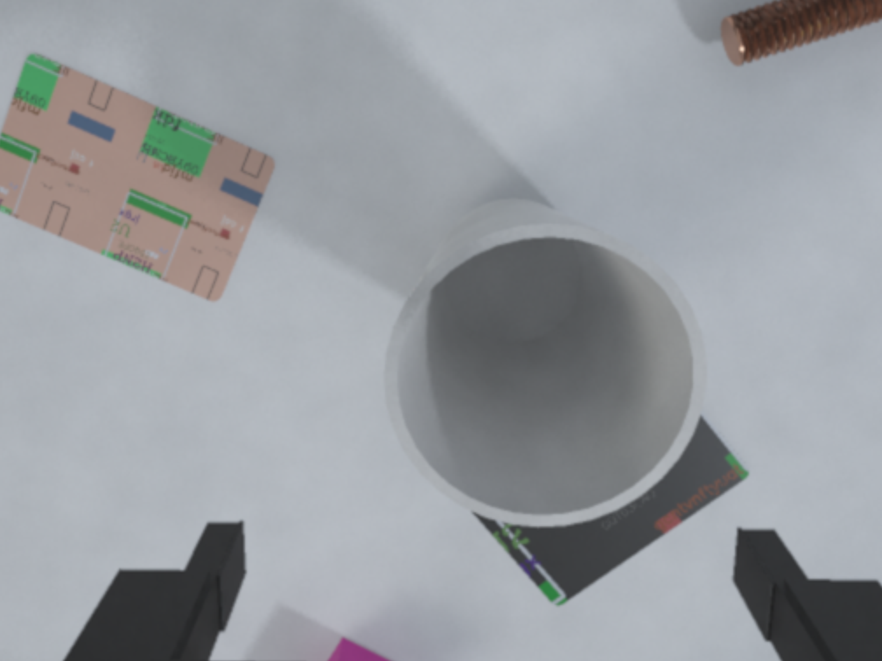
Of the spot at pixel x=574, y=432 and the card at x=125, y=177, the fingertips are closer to the spot at pixel x=574, y=432.
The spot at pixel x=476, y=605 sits 6 inches from the gripper's fingertips.
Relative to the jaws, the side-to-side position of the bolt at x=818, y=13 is 4 inches to the right.
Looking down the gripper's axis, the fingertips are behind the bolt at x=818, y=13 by 4 inches.
